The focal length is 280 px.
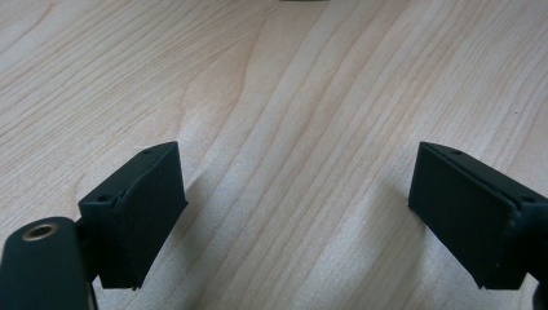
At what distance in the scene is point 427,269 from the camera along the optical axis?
0.09 m

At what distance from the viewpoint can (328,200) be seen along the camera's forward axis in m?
0.10

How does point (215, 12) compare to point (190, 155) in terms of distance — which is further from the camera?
point (215, 12)

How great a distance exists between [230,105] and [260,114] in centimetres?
1.3

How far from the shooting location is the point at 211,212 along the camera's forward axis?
0.322 ft

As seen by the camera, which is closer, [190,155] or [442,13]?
[190,155]

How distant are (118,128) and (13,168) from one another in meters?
0.04

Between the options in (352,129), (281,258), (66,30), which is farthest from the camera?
(66,30)

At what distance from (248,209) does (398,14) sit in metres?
0.12

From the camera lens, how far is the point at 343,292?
0.285 feet

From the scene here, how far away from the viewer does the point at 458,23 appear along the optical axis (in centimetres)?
13.9

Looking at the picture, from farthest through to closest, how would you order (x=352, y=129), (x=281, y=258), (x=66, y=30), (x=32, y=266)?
(x=66, y=30) → (x=352, y=129) → (x=281, y=258) → (x=32, y=266)

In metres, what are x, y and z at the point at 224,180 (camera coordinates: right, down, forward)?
(-0.018, 0.009, 0.103)

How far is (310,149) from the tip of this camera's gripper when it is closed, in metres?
0.01

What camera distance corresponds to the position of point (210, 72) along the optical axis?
0.410 ft

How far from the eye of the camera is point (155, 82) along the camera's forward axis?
123mm

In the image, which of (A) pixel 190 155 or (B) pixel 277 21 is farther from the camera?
(B) pixel 277 21

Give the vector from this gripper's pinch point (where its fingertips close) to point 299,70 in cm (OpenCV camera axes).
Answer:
(0.1, -4.5, 1.3)

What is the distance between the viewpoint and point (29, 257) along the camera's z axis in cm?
5.1

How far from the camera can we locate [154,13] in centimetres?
14.2

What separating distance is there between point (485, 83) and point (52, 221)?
16.1cm

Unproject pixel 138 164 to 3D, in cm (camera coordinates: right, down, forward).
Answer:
(-3.5, 0.3, 7.3)

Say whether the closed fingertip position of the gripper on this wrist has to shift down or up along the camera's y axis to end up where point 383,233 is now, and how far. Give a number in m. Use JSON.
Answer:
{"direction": "down", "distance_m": 0.020}

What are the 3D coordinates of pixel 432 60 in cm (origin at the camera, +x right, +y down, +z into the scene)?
(7.4, -4.4, 12.8)

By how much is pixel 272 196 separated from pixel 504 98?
0.357 feet

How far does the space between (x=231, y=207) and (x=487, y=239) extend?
73 millimetres

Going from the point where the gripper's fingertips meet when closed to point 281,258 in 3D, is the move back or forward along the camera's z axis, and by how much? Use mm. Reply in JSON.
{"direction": "back", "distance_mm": 21}
